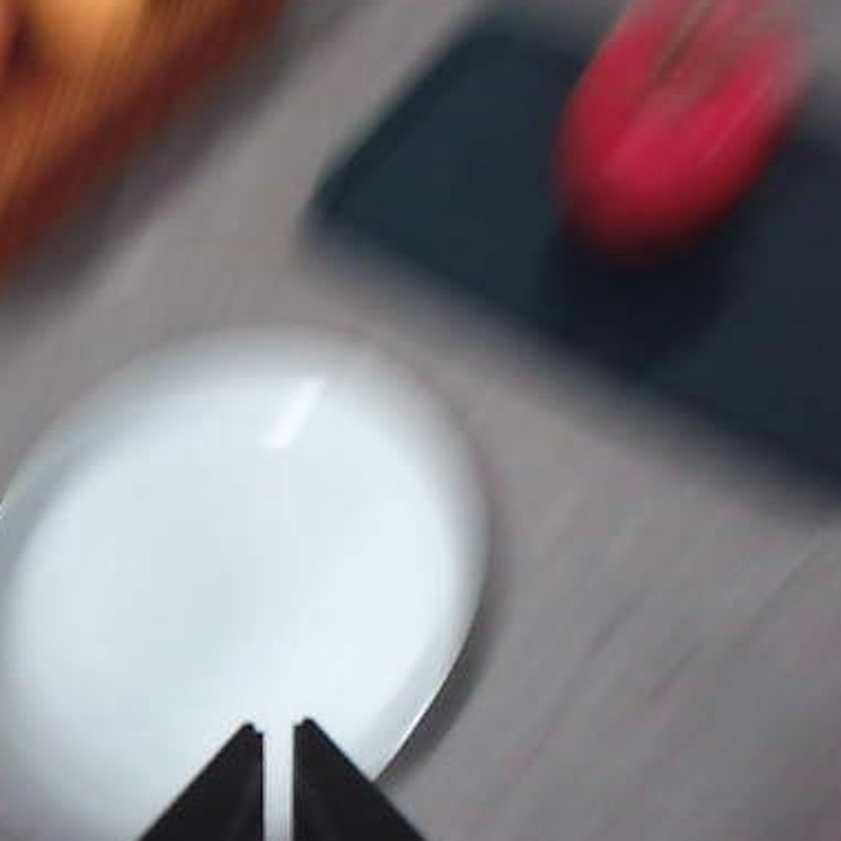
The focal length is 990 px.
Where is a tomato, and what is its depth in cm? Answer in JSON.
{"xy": [676, 129], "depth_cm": 36.0}
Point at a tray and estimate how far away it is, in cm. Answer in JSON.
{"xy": [786, 299], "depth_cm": 38.9}
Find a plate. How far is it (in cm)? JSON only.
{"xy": [213, 588], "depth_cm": 37.3}
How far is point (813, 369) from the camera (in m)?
0.372
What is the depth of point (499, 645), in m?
0.345
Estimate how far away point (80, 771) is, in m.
0.345
